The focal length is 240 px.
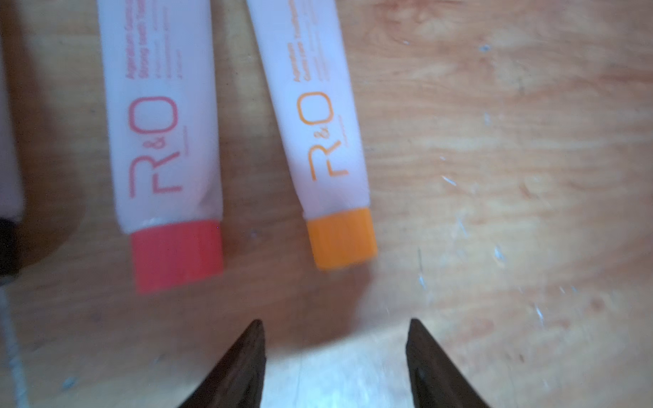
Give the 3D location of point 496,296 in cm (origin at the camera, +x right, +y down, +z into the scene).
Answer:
(9.7, 4.9, 13.5)

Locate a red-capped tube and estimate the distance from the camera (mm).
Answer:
[162,136], 85 mm

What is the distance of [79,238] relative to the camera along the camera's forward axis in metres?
0.100

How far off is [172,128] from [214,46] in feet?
0.177

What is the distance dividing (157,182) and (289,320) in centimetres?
7.6

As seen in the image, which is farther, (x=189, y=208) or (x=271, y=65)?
(x=271, y=65)

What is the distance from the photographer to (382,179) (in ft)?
0.417

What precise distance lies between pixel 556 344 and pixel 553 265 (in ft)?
0.142

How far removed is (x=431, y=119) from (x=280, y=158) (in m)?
0.088

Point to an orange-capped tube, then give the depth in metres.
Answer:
[322, 136], 0.098 metres

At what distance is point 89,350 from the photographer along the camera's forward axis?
0.321ft

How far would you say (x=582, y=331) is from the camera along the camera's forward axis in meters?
0.145

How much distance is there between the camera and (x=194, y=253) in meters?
0.082

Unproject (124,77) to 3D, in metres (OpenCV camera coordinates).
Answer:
(-0.073, -0.043, 0.088)

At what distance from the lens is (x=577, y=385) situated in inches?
5.57

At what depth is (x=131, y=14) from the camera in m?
0.091

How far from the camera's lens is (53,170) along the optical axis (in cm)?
10.0

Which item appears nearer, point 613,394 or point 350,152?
point 350,152

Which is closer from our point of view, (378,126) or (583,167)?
(378,126)
